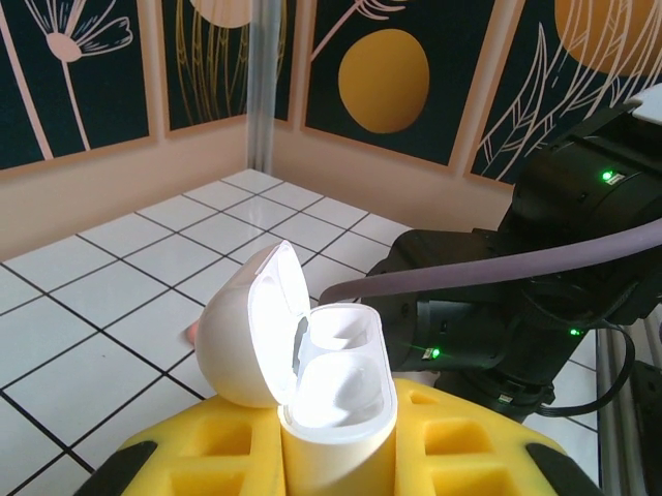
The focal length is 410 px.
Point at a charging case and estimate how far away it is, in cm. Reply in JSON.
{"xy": [267, 350], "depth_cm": 6.9}
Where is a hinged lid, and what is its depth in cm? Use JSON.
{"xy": [244, 340], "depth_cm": 6.4}
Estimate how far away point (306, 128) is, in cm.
85.7
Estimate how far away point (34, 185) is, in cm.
53.6
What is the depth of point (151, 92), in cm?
64.2
